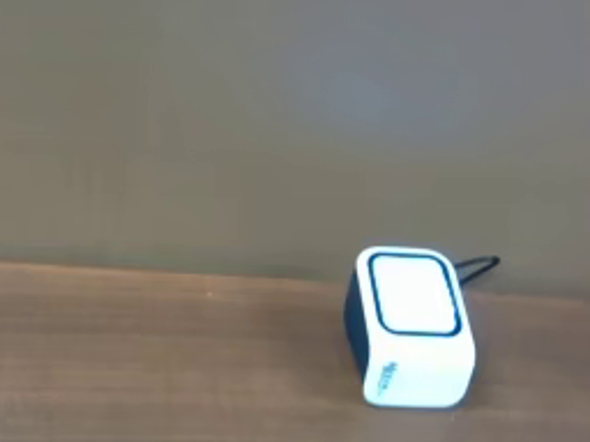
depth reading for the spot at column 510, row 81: 72 centimetres.
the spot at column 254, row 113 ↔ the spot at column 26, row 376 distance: 31 centimetres.
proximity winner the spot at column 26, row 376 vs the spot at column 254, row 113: The spot at column 26, row 376.
